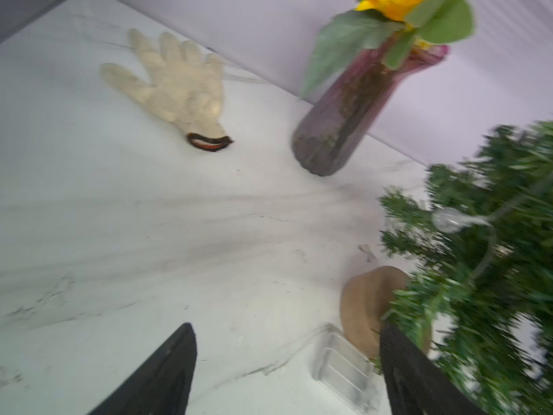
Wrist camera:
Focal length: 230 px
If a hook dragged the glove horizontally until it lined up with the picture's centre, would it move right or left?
right
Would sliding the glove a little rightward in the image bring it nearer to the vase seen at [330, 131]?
yes
